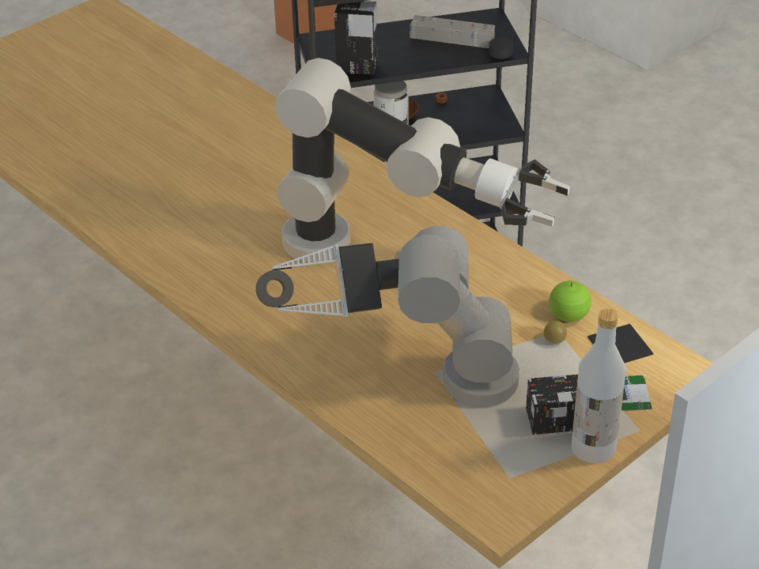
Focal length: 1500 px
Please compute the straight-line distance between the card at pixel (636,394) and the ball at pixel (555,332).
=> 0.19 m
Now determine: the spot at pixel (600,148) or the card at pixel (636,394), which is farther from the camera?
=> the spot at pixel (600,148)
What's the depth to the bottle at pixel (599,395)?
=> 2.42 m
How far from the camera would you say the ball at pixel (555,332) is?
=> 2.72 m
